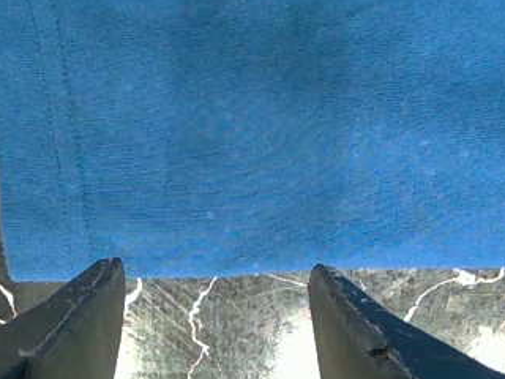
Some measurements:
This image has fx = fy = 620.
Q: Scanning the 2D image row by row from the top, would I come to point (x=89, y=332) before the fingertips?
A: no
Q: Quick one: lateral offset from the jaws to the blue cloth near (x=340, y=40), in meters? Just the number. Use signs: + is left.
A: -0.033
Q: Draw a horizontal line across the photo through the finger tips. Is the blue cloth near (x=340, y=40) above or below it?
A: above
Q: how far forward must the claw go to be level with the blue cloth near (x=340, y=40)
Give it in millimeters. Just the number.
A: 60
